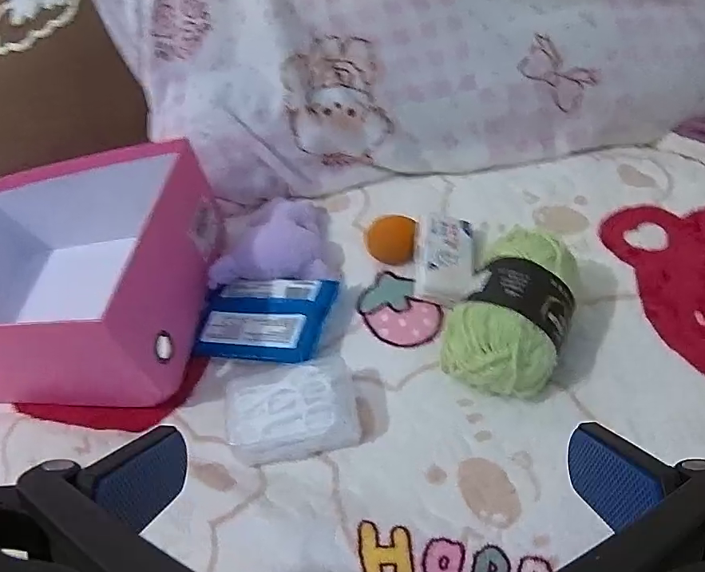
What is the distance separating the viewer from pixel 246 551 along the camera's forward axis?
0.339 metres

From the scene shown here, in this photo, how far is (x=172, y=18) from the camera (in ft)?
1.702

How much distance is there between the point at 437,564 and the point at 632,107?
43.1 cm

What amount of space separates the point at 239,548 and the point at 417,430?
0.138 metres

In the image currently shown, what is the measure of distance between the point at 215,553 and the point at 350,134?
1.206 ft

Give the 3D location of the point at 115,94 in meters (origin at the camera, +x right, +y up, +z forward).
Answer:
(-0.266, 0.214, 0.607)

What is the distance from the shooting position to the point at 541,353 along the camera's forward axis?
1.163 ft

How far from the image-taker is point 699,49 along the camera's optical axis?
46.2cm

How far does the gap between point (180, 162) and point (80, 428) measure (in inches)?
8.93

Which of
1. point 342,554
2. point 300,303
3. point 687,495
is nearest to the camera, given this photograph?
point 687,495

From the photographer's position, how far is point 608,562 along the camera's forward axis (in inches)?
2.42

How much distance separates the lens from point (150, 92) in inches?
22.06

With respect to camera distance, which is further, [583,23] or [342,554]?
[583,23]

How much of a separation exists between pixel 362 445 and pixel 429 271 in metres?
0.138

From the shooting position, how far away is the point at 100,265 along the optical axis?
1.840ft

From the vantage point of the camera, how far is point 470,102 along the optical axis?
515mm

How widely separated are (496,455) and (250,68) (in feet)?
1.314

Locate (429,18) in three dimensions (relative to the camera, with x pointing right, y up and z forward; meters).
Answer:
(0.068, 0.242, 0.499)

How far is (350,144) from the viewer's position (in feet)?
1.754

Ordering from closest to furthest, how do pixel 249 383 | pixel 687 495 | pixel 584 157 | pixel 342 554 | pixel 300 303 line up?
pixel 687 495 → pixel 342 554 → pixel 249 383 → pixel 300 303 → pixel 584 157

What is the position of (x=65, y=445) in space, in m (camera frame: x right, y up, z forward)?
(-0.226, -0.124, 0.418)

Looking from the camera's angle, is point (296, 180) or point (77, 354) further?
point (296, 180)

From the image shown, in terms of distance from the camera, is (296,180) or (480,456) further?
(296,180)
